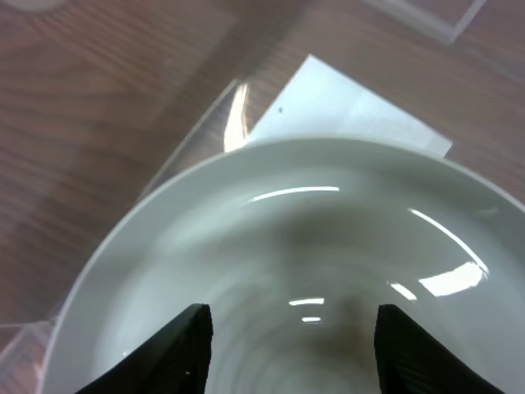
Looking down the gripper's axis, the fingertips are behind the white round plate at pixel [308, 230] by 55 millimetres.
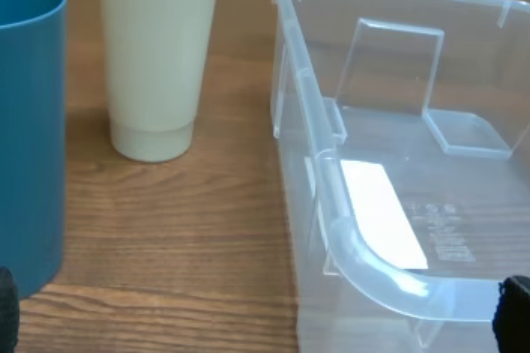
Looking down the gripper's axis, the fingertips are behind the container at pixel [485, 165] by 325 millimetres.
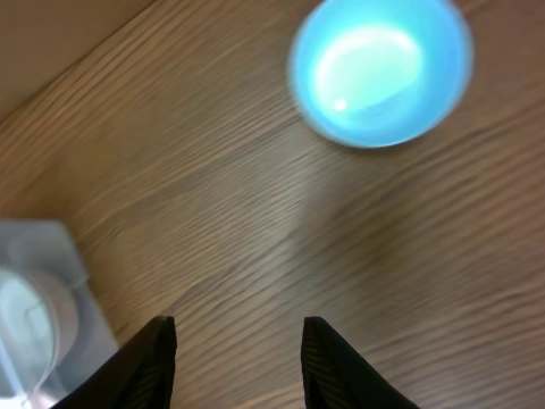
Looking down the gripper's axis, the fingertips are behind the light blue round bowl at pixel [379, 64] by 256 millimetres.
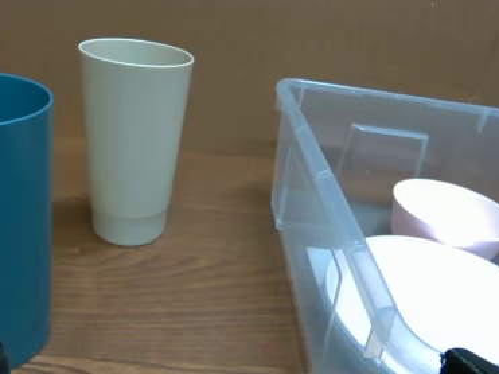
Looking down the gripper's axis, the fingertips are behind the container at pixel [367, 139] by 406 millimetres.
